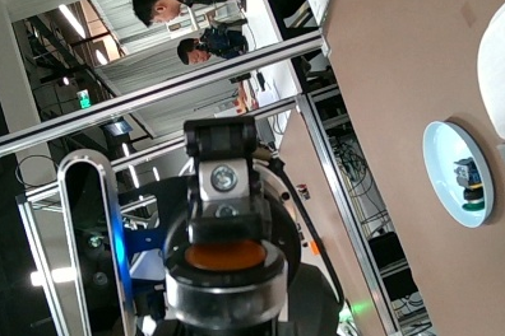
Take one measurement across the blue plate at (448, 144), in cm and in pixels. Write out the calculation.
Actual size ~ 17.7 cm
Edge pixels: (442, 123), (476, 226)
Size in pixels = sqrt((476 - 442)**2 + (226 - 123)**2) = 108 px
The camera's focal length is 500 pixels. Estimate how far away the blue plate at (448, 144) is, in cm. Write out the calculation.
Depth = focal length * actual size / size in pixels = 500 * 17.7 / 108 = 81.9 cm
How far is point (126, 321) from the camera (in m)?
0.274
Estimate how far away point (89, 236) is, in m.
0.270
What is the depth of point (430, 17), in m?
0.748
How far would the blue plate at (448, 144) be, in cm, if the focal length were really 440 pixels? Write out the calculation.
Depth = focal length * actual size / size in pixels = 440 * 17.7 / 108 = 72.1 cm
